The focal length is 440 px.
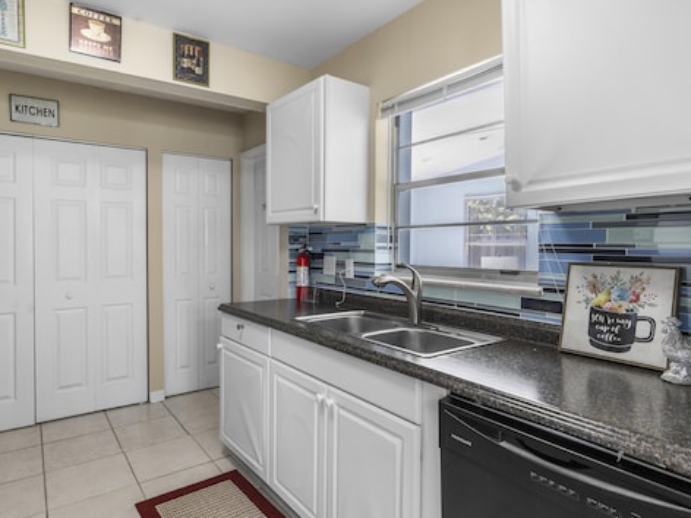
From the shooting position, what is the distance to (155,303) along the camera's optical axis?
3267 millimetres

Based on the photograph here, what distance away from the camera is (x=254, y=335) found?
2.17m

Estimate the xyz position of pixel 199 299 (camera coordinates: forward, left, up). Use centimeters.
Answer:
(351, 120, -33)

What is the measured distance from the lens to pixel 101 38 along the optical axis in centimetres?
211

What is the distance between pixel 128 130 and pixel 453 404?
9.75 ft

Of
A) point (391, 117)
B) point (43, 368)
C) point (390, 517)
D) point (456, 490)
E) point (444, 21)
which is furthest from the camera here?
point (43, 368)

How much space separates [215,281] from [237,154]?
1.09 meters

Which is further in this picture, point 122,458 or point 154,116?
point 154,116

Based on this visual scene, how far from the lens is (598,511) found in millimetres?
913

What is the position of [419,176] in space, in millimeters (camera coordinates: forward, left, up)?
(2361, -387, 444)

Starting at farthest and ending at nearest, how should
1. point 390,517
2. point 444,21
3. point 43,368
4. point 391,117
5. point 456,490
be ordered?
point 43,368 → point 391,117 → point 444,21 → point 390,517 → point 456,490

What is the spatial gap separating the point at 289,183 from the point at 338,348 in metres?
1.20

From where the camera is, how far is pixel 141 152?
10.4ft

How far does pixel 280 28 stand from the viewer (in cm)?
238

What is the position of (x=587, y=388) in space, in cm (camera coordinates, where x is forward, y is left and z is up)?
(117, -61, -33)

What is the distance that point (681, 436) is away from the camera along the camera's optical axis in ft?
2.90

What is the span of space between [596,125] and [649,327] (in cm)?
62

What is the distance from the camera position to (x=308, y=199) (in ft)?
7.73

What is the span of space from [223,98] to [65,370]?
216cm

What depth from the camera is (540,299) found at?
171cm

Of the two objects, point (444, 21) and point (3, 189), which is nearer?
point (444, 21)

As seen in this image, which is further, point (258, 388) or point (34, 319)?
point (34, 319)

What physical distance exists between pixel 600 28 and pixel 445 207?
1.13 metres
